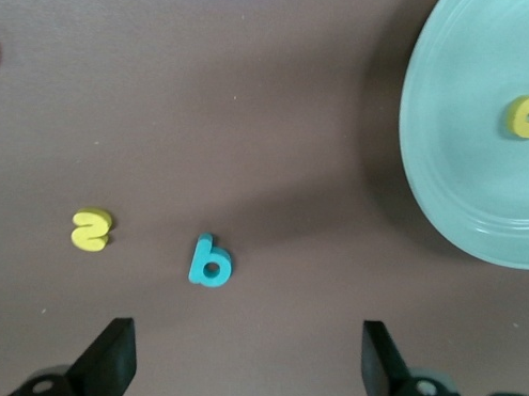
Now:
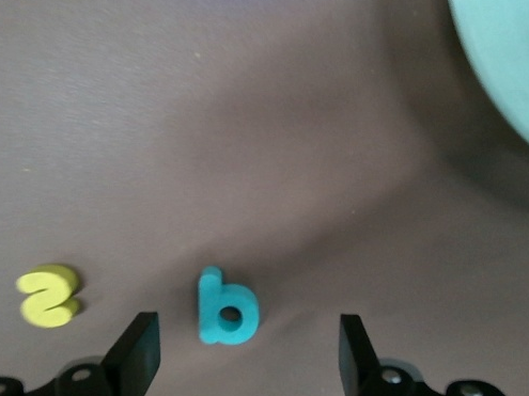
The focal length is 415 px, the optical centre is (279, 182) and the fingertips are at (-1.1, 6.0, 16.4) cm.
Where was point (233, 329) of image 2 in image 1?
[212, 277]
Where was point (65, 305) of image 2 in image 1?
[102, 238]
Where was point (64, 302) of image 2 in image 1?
[102, 236]
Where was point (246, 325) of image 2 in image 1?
[221, 275]
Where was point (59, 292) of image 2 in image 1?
[99, 229]
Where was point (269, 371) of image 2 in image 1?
[229, 309]
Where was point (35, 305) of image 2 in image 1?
[82, 234]
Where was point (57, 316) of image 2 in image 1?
[95, 244]
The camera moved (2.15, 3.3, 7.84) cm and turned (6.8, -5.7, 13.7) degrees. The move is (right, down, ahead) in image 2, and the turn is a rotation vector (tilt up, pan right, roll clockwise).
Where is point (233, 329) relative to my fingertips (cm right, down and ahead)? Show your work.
Same point in image 1: (212, 277)
Lens distortion: small
Without the rotation = (212, 277) rotated by (-6.8, 5.7, -13.7) degrees = (283, 338)
Parallax in x = 283 - 233 = 50 px
Pixels from centre = 283 - 279 = 4 px
Depth = (focal length × move right - pixels from centre × move ahead) / parallax = (415 × 2.15 - 4 × 7.84) / 50 = (892.25 - 31.36) / 50 = 860.89 / 50 = 17.2 cm
Right of the camera = (x - centre x) × depth / focal length = (233 - 279) × 17.2 / 415 = -1.9 cm
Down from the camera = (y - centre y) × depth / focal length = (329 - 182) × 17.2 / 415 = 6.1 cm
From the fingertips = (right, down, depth) - fingertips = (-1.9, 6.1, 17.2) - (-1.1, 6.0, 16.4) = (-0.8, 0.1, 0.8) cm
If I closed now, would that point be between the fingertips? maybe
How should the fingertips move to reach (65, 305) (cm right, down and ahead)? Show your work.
Same point in image 1: (102, 238)
Lens distortion: small
Without the rotation = (102, 238) rotated by (-6.8, 5.7, -13.7) degrees = (168, 322)
Parallax in x = 168 - 65 = 103 px
Pixels from centre = 168 - 279 = -111 px
Depth = (focal length × move right - pixels from centre × move ahead) / parallax = (415 × 2.15 - (-111) × 7.84) / 103 = (892.25 - (-870.24)) / 103 = 1762.49 / 103 = 17.1 cm
Right of the camera ≈ -8.9 cm
Down from the camera ≈ 5.2 cm
From the fingertips = (right, down, depth) - fingertips = (-8.9, 5.2, 17.1) - (-1.1, 6.0, 16.4) = (-7.8, -0.8, 0.7) cm
If I closed now, would that point be between the fingertips? no
